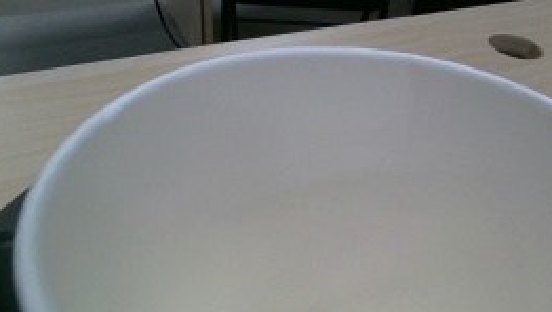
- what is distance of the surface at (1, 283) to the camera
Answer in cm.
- ~6.5 cm
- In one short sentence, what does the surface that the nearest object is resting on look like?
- It looks like pale wood with a visible grain.
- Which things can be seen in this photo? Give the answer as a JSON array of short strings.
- ["white round open container", "light wooden tabletop", "round hole in the tabletop", "dark cable", "dark object at the left edge"]
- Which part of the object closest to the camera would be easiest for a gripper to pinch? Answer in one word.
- Rim
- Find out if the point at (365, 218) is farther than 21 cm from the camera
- No
